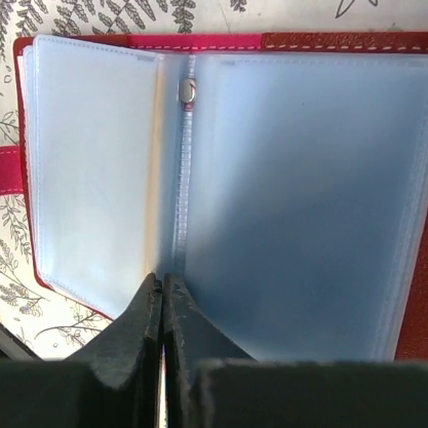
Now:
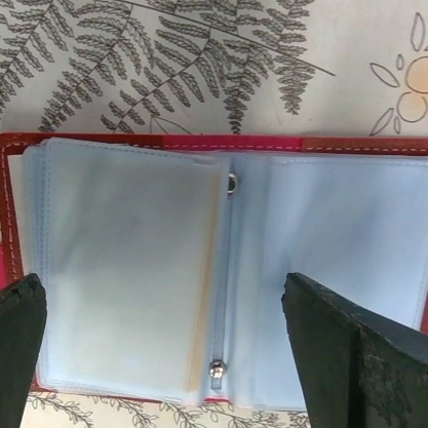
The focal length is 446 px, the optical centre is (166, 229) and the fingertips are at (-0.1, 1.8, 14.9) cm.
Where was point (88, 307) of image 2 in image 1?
[67, 208]
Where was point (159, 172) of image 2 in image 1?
[112, 70]
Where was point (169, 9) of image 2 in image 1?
out of view
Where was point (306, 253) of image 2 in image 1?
[258, 173]
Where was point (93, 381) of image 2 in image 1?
[69, 283]
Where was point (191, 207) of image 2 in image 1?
[138, 108]
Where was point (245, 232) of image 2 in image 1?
[197, 144]
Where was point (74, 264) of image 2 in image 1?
[56, 163]
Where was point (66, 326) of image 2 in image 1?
[53, 226]
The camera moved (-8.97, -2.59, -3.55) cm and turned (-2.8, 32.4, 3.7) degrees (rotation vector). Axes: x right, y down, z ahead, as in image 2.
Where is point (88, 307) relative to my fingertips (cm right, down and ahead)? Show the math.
Same point in image 1: (67, 208)
Lens distortion: small
Corrected for the turn = (67, 208) rotated by (2.8, -32.4, -3.7) degrees = (-283, 193)
Parallax in x = -283 - 88 = -371 px
Pixels from centre = -283 - 166 = -449 px
Depth = (focal length * move right - pixels from centre * move ahead) / parallax = (446 * (-8.97) - (-449) * (-3.55)) / (-371) = (-4000.62 - 1593.95) / (-371) = -5594.57 / (-371) = 15.1 cm
Right of the camera = (x - centre x) * depth / focal length = (88 - 166) * 15.1 / 446 = -2.6 cm
Down from the camera = (y - centre y) * depth / focal length = (307 - 229) * 15.1 / 446 = 2.6 cm
From the fingertips = (right, down, depth) - fingertips = (-2.6, 2.6, 15.1) - (-0.1, 1.8, 14.9) = (-2.5, 0.8, 0.2) cm
Between the fingers? maybe
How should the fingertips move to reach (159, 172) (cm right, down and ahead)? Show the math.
Same point in image 1: (112, 70)
Lens distortion: small
Corrected for the turn = (112, 70) rotated by (2.8, -32.4, -3.7) degrees = (-221, 8)
Parallax in x = -221 - 159 = -380 px
Pixels from centre = -221 - 166 = -387 px
Depth = (focal length * move right - pixels from centre * move ahead) / parallax = (446 * (-8.97) - (-387) * (-3.55)) / (-380) = (-4000.62 - 1373.85) / (-380) = -5374.47 / (-380) = 14.1 cm
Right of the camera = (x - centre x) * depth / focal length = (159 - 166) * 14.1 / 446 = -0.2 cm
Down from the camera = (y - centre y) * depth / focal length = (172 - 229) * 14.1 / 446 = -1.8 cm
From the fingertips = (right, down, depth) - fingertips = (-0.2, -1.8, 14.1) - (-0.1, 1.8, 14.9) = (-0.1, -3.6, -0.8) cm
Between the fingers? no
